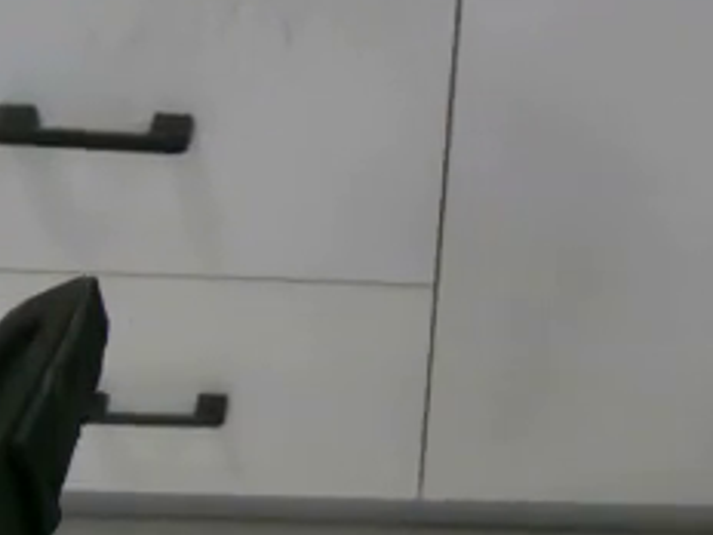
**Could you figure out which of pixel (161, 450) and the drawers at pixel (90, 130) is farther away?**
Pixel (161, 450) is the farther one.

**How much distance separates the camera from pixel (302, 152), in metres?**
Somewhere near 0.557 metres.

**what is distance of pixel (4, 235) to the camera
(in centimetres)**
I'd estimate 59.7 centimetres.

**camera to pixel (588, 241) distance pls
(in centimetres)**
Depth: 58.8 centimetres.

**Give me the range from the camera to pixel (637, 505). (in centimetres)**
It's roughly 80.7 centimetres from the lens.

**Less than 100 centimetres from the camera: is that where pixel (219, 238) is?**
Yes.

